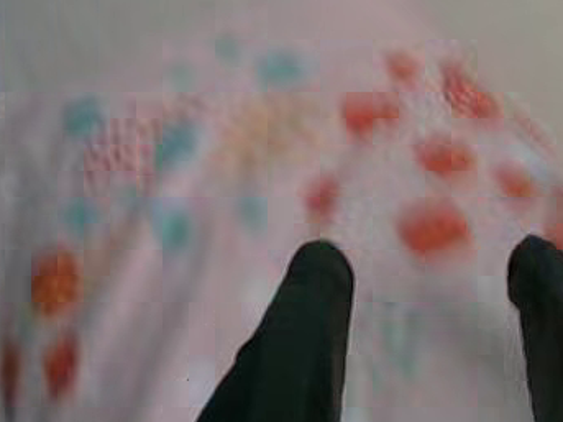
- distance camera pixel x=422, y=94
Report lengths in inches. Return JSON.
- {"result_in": 13.0}
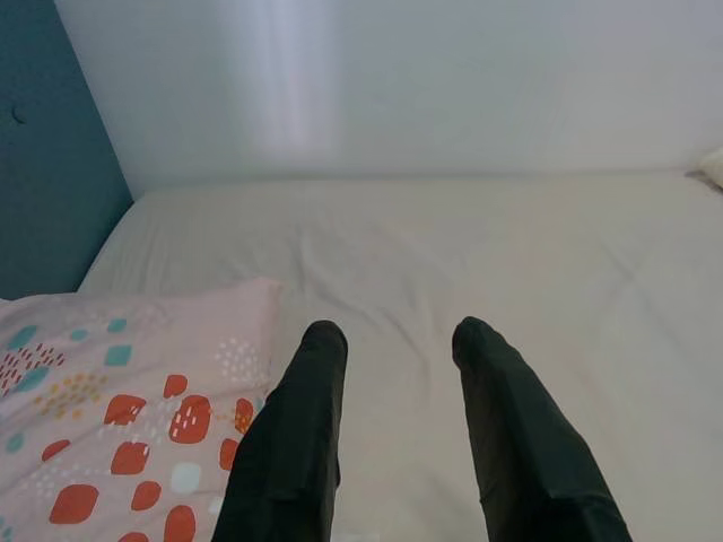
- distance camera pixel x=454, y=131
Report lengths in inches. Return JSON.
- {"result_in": 36.8}
